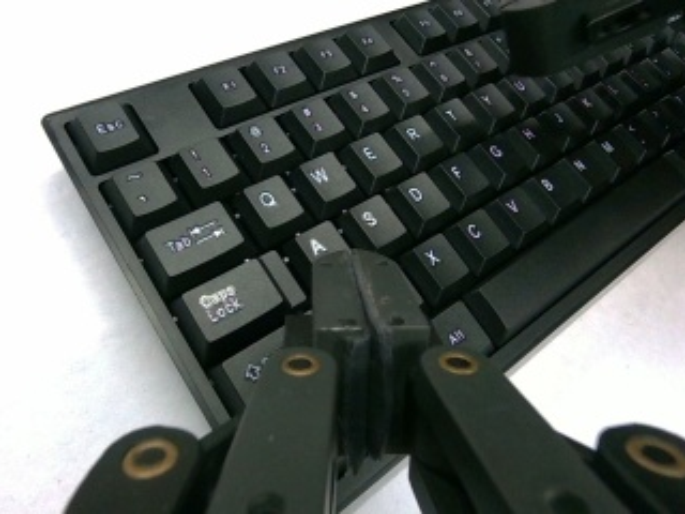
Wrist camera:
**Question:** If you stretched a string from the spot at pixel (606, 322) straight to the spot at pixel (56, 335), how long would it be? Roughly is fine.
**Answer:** Approx. 17cm.

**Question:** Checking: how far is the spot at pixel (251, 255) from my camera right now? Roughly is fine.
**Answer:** Approx. 12cm.

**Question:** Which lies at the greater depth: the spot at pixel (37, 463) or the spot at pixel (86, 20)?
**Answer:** The spot at pixel (86, 20).

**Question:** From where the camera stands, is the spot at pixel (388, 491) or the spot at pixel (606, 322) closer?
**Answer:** The spot at pixel (388, 491).

